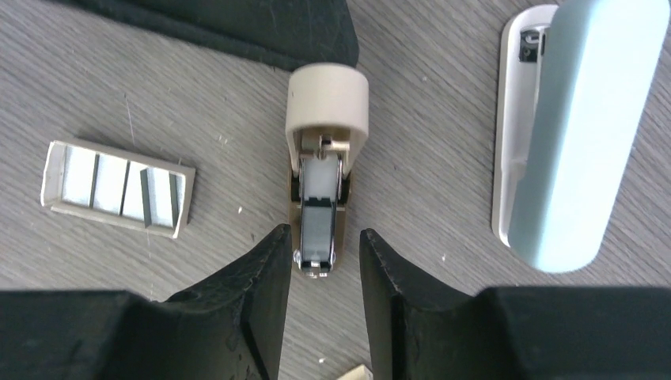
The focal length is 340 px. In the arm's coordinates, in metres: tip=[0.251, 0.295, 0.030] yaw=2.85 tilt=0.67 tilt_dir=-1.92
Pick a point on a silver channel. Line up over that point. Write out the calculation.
Silver channel: at (319, 218)
Spot straight below the gripper: (324, 235)
Error right in the image: about -0.003 m
Error up in the image: about 0.010 m
Image right, in the arm's axes = (cos(yaw), sin(yaw)) = (cos(2.85), sin(2.85)) = (-0.958, 0.287)
Image up, in the arm's axes = (-sin(yaw), cos(yaw)) = (-0.287, -0.958)
Move = error right * image right + error up * image up = -0.003 * (-0.958, 0.287) + 0.010 * (-0.287, -0.958) = (0.000, -0.010) m
New position = tip + move = (0.251, 0.295) + (0.000, -0.010) = (0.251, 0.285) m
Distance to move = sqrt(0.000^2 + (-0.010)^2) = 0.010 m
Lined up before moving (within 0.02 m)? 0.010 < 0.02, so yes
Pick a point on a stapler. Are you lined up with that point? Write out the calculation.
Stapler: at (582, 134)
Spot straight below the gripper: (324, 235)
Error right in the image: about 0.086 m
Error up in the image: about 0.045 m
Image right, in the arm's axes = (cos(yaw), sin(yaw)) = (cos(2.85), sin(2.85)) = (-0.958, 0.287)
Image up, in the arm's axes = (-sin(yaw), cos(yaw)) = (-0.287, -0.958)
Move = error right * image right + error up * image up = 0.086 * (-0.958, 0.287) + 0.045 * (-0.287, -0.958) = (-0.095, -0.018) m
New position = tip + move = (0.251, 0.295) + (-0.095, -0.018) = (0.156, 0.277) m
Distance to move = sqrt((-0.095)^2 + (-0.018)^2) = 0.097 m
Lined up (within 0.02 m)? 0.097 >= 0.02, so no
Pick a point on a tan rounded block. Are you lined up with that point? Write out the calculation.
Tan rounded block: at (327, 104)
Spot straight below the gripper: (324, 235)
Error right in the image: about 0.000 m
Error up in the image: about 0.053 m
Image right, in the arm's axes = (cos(yaw), sin(yaw)) = (cos(2.85), sin(2.85)) = (-0.958, 0.287)
Image up, in the arm's axes = (-sin(yaw), cos(yaw)) = (-0.287, -0.958)
Move = error right * image right + error up * image up = 0.000 * (-0.958, 0.287) + 0.053 * (-0.287, -0.958) = (-0.015, -0.051) m
New position = tip + move = (0.251, 0.295) + (-0.015, -0.051) = (0.236, 0.244) m
Distance to move = sqrt((-0.015)^2 + (-0.051)^2) = 0.053 m
Lined up (within 0.02 m)? 0.053 >= 0.02, so no
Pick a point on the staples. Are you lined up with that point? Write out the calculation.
Staples: at (119, 188)
Spot straight below the gripper: (324, 235)
Error right in the image: about -0.091 m
Error up in the image: about 0.020 m
Image right, in the arm's axes = (cos(yaw), sin(yaw)) = (cos(2.85), sin(2.85)) = (-0.958, 0.287)
Image up, in the arm's axes = (-sin(yaw), cos(yaw)) = (-0.287, -0.958)
Move = error right * image right + error up * image up = -0.091 * (-0.958, 0.287) + 0.020 * (-0.287, -0.958) = (0.081, -0.045) m
New position = tip + move = (0.251, 0.295) + (0.081, -0.045) = (0.332, 0.250) m
Distance to move = sqrt(0.081^2 + (-0.045)^2) = 0.093 m
Lined up (within 0.02 m)? 0.093 >= 0.02, so no
